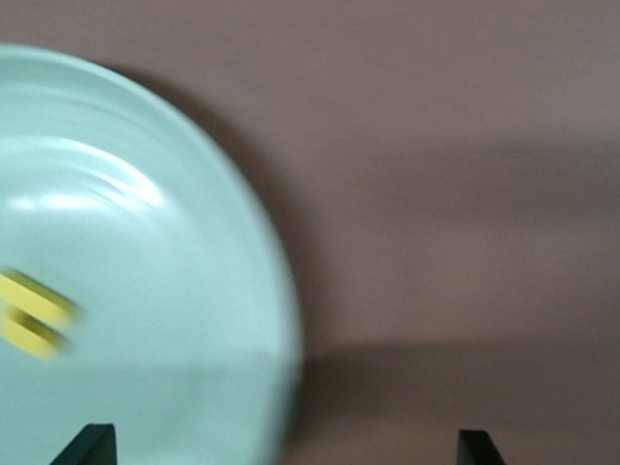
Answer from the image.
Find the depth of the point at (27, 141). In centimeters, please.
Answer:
21.9
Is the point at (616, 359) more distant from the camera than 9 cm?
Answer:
Yes.
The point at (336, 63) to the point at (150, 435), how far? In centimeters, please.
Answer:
16.0
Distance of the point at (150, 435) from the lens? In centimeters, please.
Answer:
22.8
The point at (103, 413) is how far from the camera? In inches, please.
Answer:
9.1
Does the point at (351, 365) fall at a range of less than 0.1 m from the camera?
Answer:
No.
